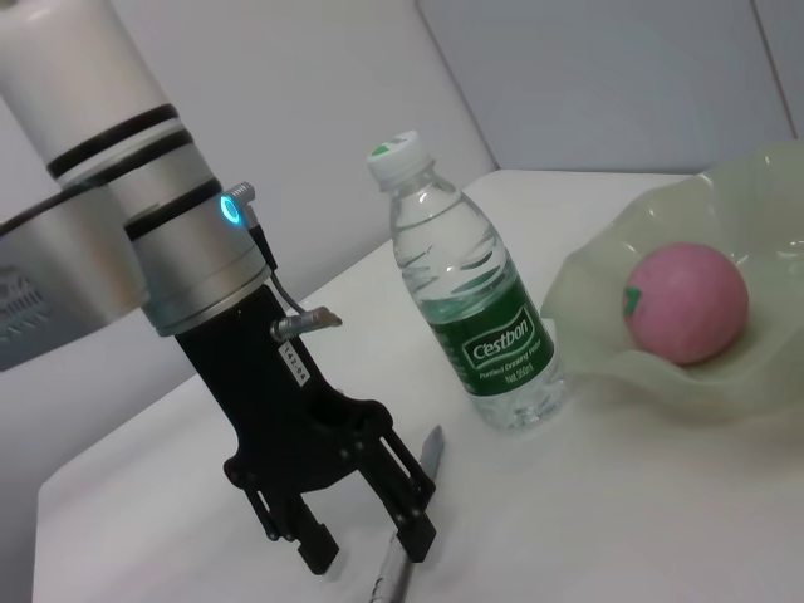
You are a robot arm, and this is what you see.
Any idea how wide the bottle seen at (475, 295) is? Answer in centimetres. 5.9
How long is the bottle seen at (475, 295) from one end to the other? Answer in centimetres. 18.2
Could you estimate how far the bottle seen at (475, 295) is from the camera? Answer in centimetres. 40.7
